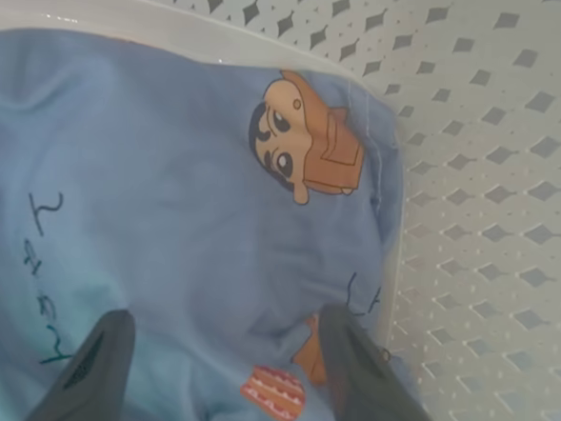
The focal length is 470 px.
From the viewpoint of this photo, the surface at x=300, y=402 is 5 inches away.
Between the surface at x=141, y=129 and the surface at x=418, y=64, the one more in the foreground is the surface at x=141, y=129.
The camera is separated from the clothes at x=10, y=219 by 4 inches.
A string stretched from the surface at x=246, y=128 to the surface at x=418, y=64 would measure 2 inches.
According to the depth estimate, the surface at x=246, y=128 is 6 inches from the camera.
